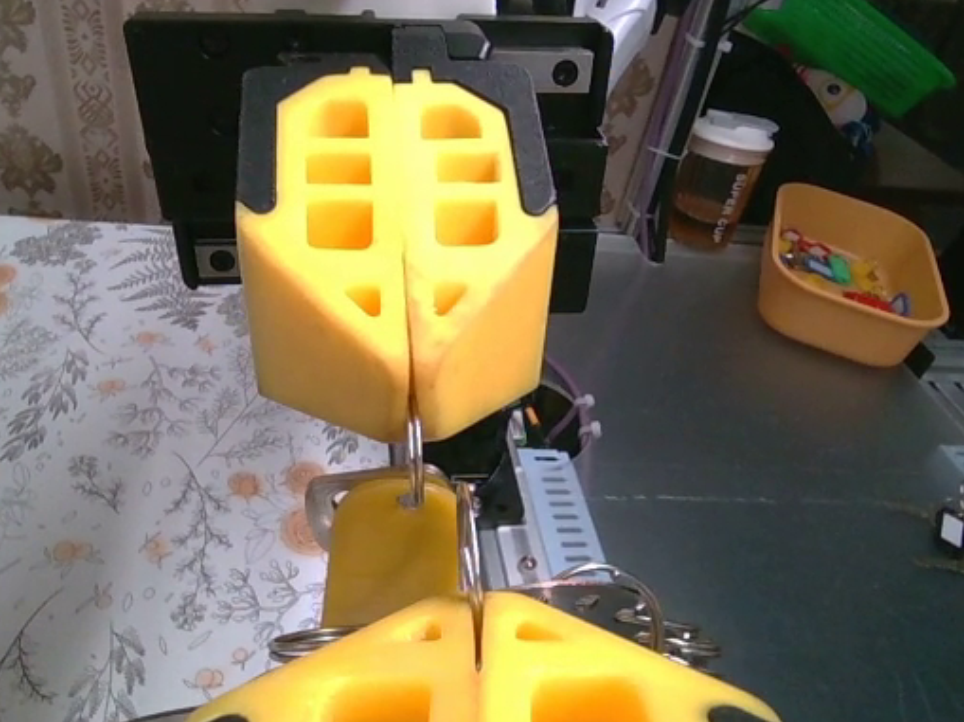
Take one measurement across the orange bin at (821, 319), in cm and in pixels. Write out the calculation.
Real size: about 17.6 cm
Opposite edges: (763, 249), (948, 311)
Apparent size = sqrt((948 - 763)^2 + (311 - 249)^2) = 195 px
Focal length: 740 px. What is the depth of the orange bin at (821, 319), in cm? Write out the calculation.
Depth = focal length * real size / apparent size = 740 * 17.6 / 195 = 66.8 cm
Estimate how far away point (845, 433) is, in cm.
61.9
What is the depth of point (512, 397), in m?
0.122
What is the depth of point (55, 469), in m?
0.459
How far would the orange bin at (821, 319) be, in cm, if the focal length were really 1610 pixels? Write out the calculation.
Depth = focal length * real size / apparent size = 1610 * 17.6 / 195 = 145.3 cm
